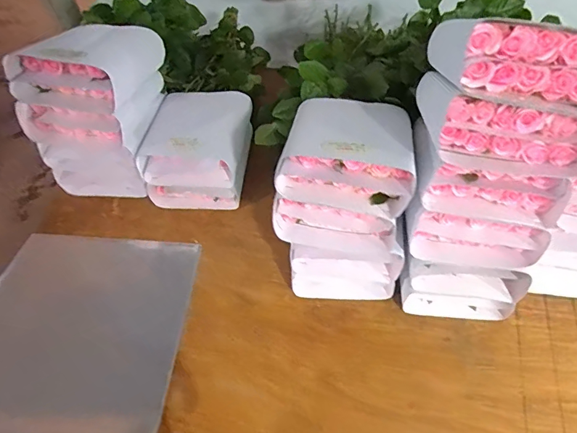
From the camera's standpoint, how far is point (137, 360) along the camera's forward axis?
0.765 meters

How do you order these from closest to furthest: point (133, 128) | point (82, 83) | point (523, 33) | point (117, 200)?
point (523, 33) < point (82, 83) < point (133, 128) < point (117, 200)

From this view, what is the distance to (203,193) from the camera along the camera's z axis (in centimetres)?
83.1

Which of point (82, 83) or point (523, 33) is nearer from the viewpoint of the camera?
point (523, 33)

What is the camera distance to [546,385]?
2.187 ft

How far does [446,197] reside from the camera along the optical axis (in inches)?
23.14

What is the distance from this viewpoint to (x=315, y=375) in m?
0.705

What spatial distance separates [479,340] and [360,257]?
250mm

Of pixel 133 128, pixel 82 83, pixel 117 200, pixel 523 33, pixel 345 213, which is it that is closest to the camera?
pixel 523 33

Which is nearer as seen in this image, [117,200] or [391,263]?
[391,263]

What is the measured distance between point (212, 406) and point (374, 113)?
1.803 ft

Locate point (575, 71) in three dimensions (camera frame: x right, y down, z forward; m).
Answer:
(0.323, -0.163, 0.478)

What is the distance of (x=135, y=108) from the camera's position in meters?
0.753

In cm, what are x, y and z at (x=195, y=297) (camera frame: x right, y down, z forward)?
(-17.4, 15.2, 79.5)

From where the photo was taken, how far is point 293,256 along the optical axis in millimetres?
675

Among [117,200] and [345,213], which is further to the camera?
[117,200]

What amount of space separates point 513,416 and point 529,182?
0.360 meters

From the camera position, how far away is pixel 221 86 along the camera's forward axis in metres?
0.922

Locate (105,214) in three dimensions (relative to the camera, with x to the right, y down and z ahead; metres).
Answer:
(-0.364, -0.003, 0.846)

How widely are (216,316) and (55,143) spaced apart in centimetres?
41.6

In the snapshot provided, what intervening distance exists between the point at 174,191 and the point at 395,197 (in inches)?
17.33

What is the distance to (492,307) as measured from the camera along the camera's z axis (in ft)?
2.279

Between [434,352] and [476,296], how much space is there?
0.119m
